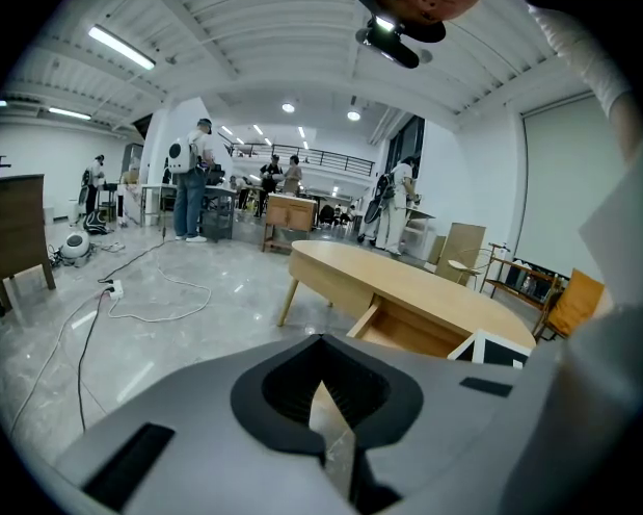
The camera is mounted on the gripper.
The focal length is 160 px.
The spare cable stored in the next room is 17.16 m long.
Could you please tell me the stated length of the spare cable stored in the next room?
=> 17.16 m
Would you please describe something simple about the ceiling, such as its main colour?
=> The ceiling is mainly white.
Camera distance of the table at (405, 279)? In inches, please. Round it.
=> around 20 inches
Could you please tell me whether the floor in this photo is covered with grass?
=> No, the floor is smooth, shiny and grey.
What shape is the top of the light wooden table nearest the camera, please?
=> A rounded, elongated oval
